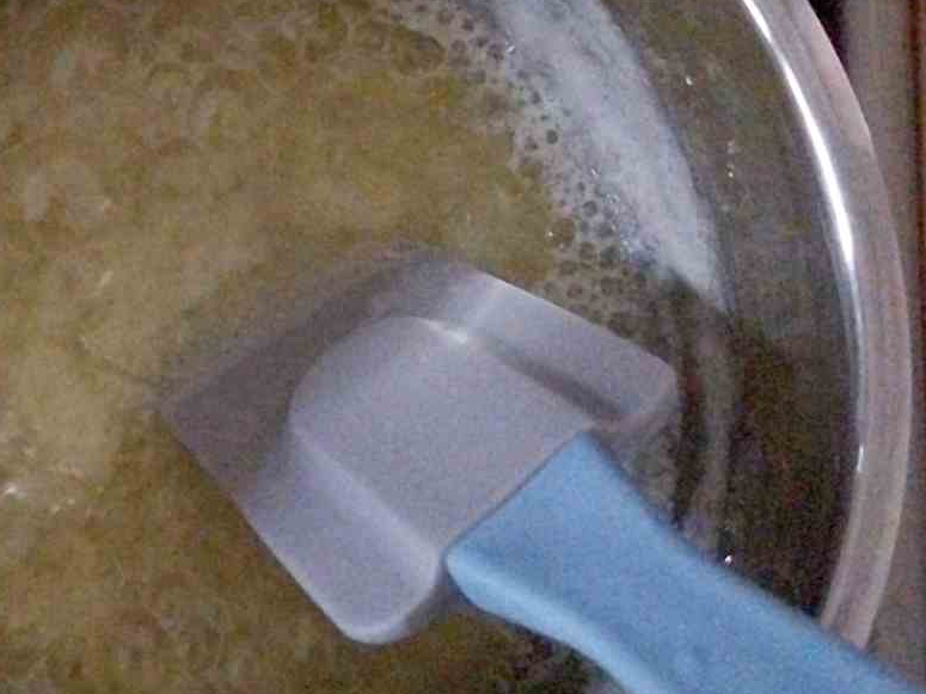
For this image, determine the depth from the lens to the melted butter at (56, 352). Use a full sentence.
The camera is separated from the melted butter at (56, 352) by 34.7 centimetres.
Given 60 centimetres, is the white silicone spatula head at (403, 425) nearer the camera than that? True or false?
true
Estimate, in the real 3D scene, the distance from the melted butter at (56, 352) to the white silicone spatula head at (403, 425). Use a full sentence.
The segment joining the melted butter at (56, 352) and the white silicone spatula head at (403, 425) has a length of 6.5 centimetres.
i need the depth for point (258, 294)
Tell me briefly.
The range from the camera to point (258, 294) is 34.9 centimetres.
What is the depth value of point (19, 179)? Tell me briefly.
Measured from the camera, point (19, 179) is 35.1 centimetres away.
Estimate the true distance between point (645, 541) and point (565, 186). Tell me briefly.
Straight-line distance, point (645, 541) to point (565, 186): 10.4 centimetres.
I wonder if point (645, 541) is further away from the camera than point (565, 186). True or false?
false
